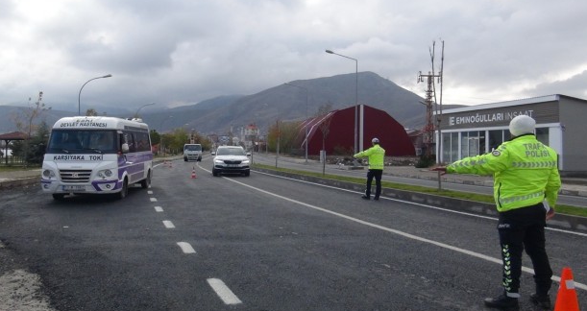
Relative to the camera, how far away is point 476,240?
8.63m

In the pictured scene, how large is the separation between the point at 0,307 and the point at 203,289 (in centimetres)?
189

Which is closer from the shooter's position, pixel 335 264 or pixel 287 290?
pixel 287 290

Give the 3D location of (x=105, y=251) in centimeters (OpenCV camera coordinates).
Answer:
(-267, 137, 751)

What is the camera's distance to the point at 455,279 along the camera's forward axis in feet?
19.6

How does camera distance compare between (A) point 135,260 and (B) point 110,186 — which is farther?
(B) point 110,186

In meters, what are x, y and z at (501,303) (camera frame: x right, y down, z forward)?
(1.93, 1.37, 4.84)

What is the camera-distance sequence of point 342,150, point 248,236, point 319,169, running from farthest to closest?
point 342,150 > point 319,169 > point 248,236

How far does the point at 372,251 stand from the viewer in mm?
7624

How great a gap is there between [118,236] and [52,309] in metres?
3.96

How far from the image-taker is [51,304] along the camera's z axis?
16.5ft

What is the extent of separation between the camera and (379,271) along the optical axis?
6.36 m

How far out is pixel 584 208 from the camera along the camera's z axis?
12215 millimetres

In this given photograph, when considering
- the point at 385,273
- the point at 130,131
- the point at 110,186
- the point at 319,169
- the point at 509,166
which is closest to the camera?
the point at 509,166

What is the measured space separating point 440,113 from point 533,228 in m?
41.0

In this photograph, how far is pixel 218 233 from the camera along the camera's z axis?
905 cm

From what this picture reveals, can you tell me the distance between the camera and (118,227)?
9868mm

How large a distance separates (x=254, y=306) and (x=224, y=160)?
23103 millimetres

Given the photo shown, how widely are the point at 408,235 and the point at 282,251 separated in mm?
2633

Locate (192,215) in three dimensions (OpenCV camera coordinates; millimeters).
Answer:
(-2205, 1313, 11542)

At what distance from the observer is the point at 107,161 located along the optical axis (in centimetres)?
1423

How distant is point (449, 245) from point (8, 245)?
6.81 meters

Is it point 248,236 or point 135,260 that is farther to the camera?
point 248,236
